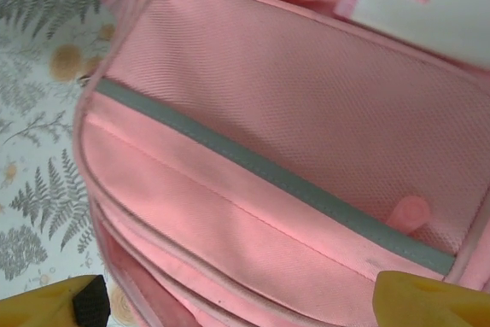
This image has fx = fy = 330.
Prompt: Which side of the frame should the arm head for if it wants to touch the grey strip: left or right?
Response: right

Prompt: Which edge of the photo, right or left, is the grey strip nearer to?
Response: right

